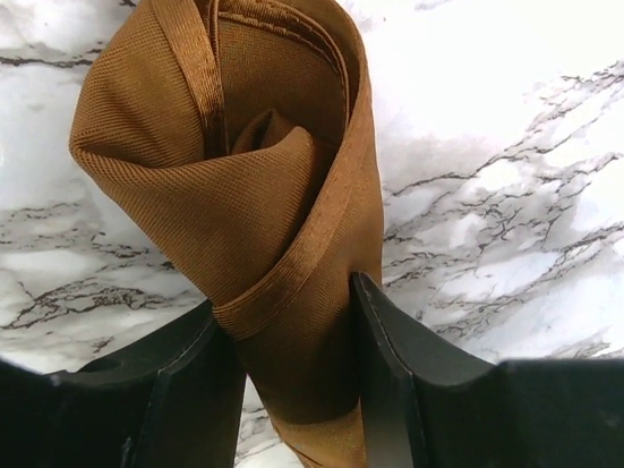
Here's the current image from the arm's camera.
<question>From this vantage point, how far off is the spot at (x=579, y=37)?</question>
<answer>Roughly 6.2 inches.</answer>
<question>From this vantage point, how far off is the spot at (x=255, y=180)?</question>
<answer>Roughly 3.5 inches.</answer>
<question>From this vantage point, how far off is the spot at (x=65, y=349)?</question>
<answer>Roughly 5.6 inches.</answer>
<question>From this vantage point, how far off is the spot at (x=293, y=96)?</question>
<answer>Roughly 4.6 inches.</answer>
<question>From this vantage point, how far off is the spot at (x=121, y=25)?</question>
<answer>Roughly 4.0 inches.</answer>
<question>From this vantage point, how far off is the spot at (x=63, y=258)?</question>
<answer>Roughly 4.9 inches.</answer>
